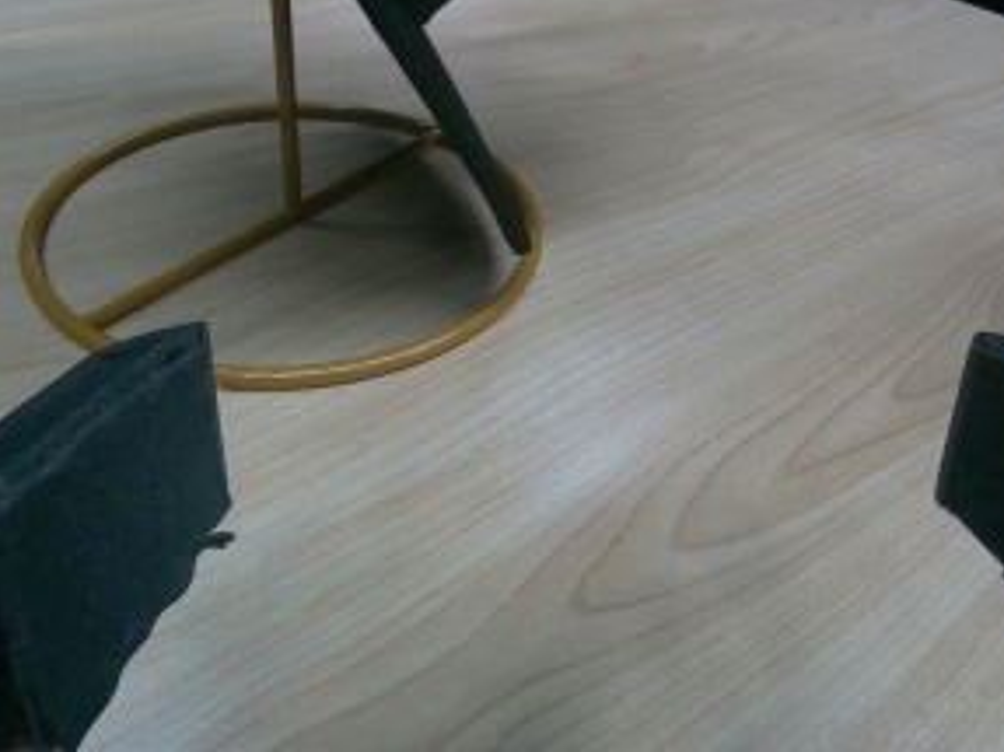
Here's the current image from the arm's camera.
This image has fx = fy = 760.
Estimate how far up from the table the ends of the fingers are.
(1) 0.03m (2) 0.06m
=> (2)
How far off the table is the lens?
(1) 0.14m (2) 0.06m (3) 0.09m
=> (1)
